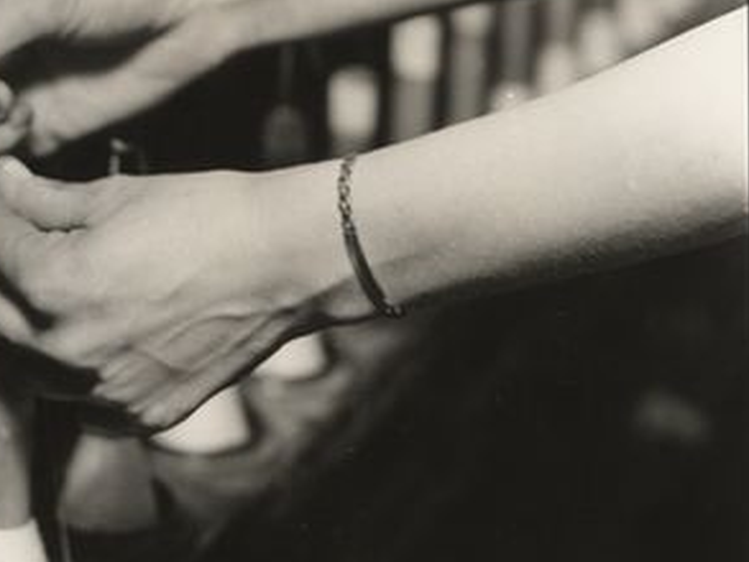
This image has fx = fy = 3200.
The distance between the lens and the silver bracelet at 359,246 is 1.128 metres.
